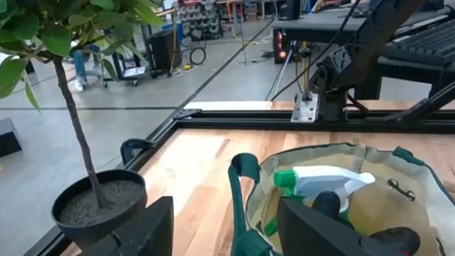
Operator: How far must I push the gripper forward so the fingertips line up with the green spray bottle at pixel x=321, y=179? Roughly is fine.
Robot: ~0.13 meters
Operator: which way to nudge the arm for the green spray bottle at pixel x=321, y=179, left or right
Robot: right
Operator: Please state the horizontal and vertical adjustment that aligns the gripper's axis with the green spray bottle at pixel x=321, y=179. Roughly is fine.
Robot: right by 0.09 meters; down by 0.05 meters
